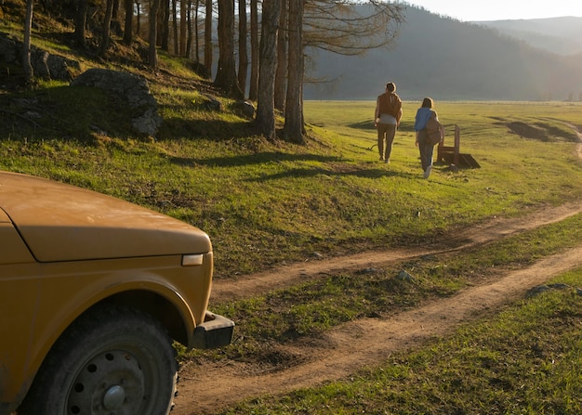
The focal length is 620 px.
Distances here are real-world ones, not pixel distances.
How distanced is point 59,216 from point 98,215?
0.87 ft

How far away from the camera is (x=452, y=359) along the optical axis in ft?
18.2

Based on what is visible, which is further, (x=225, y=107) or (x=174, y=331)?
(x=225, y=107)

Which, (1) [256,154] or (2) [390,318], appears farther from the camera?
(1) [256,154]

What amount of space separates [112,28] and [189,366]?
2306 cm

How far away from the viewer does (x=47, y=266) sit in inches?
119

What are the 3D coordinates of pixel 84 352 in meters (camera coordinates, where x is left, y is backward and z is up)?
(1.08, -3.25, -0.76)

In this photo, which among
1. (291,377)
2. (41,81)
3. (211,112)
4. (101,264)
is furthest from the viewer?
(211,112)

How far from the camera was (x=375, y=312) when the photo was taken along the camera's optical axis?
22.8 ft

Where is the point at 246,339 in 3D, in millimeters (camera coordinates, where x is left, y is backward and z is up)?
(419, -5898, -1254)

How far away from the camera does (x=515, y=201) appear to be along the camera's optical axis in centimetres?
1595

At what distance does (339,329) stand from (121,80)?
9777 mm

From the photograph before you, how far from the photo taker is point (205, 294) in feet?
13.0

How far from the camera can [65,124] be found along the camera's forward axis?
11.9m

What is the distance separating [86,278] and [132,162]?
8581 millimetres

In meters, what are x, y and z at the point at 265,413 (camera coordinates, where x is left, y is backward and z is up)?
(0.18, -4.45, -1.48)

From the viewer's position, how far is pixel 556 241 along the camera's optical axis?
11.2 metres

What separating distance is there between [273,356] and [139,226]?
248cm

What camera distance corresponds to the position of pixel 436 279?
8.38 m

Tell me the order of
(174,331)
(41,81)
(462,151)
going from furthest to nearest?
(462,151), (41,81), (174,331)

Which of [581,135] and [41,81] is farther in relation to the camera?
[581,135]

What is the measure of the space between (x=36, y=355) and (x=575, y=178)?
21420mm

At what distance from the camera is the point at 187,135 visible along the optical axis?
14.4 metres
